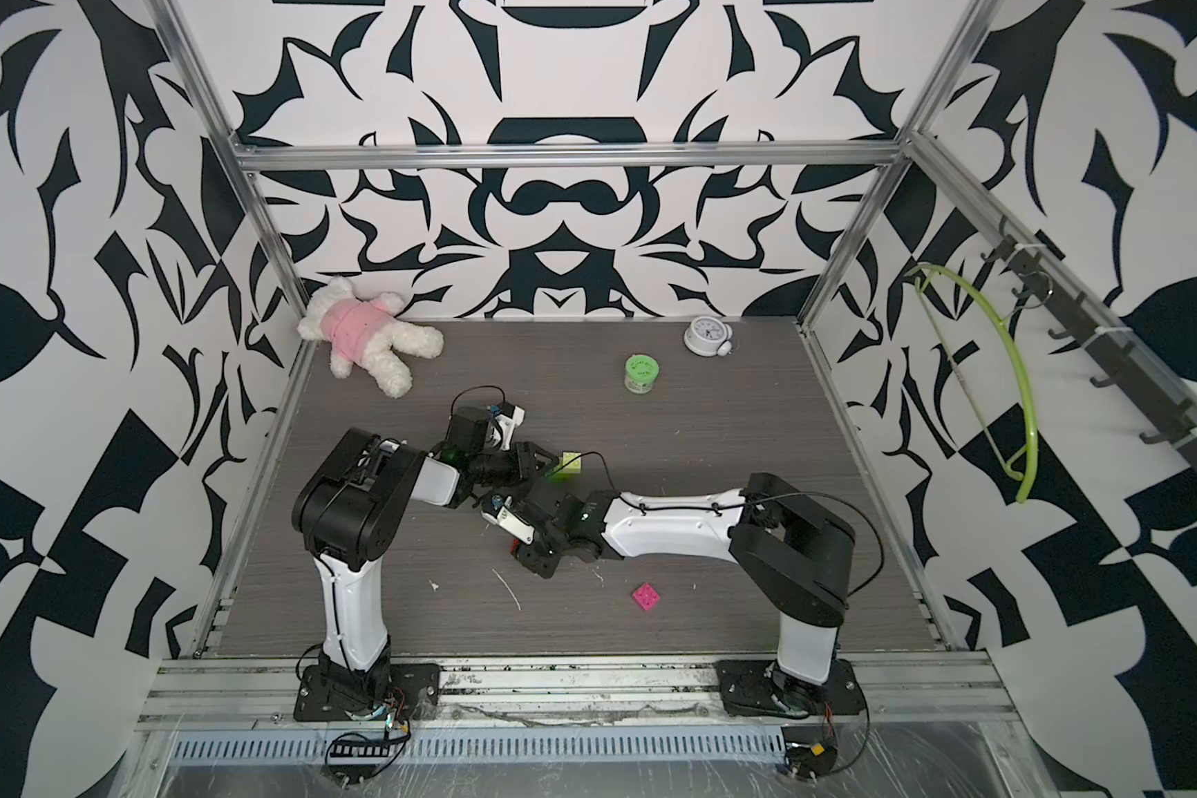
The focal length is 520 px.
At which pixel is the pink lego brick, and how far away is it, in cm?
(645, 597), 82.1 cm
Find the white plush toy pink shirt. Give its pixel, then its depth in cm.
(358, 330), 108.0 cm
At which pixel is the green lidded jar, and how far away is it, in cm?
(641, 369), 108.0 cm
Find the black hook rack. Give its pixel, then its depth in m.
(1025, 261), 0.695 m
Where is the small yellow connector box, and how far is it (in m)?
(806, 750), 0.718 m
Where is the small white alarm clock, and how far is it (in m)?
(709, 336), 1.156 m
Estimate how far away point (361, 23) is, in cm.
79.5
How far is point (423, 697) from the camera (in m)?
0.743
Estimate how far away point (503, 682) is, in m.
0.767
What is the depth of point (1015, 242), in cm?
70.2
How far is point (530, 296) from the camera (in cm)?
123.2
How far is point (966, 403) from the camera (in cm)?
78.1
